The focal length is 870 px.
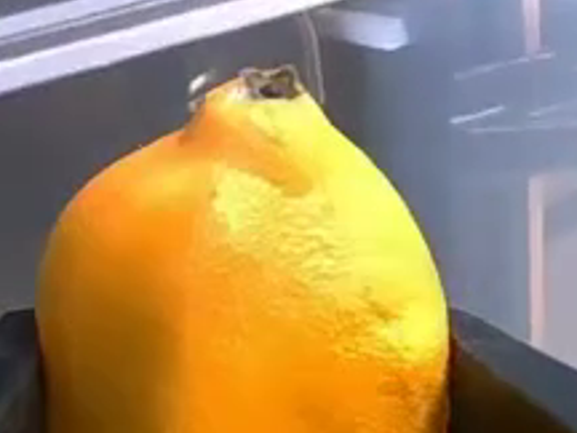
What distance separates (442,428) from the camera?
0.097m

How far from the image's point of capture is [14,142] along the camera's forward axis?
0.450ft

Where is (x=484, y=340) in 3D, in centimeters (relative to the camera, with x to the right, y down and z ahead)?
(2.1, 1.4, 9.9)

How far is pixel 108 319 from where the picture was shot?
8.6 cm

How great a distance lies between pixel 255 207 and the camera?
87mm

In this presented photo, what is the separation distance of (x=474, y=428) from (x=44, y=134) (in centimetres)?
8.2

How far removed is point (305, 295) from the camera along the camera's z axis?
0.087 m

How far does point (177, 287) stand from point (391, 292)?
22 mm

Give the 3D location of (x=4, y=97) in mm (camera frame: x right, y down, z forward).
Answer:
(-45, -19, 134)

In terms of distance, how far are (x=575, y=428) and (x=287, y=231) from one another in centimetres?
3.1

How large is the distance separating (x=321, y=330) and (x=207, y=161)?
2.1cm

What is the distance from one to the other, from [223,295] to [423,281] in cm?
2.2

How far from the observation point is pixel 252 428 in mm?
86

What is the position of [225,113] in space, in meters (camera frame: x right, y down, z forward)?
(-0.007, -0.011, 0.092)

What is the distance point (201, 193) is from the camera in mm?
87

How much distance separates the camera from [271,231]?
8.7cm

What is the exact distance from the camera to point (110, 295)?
87 mm
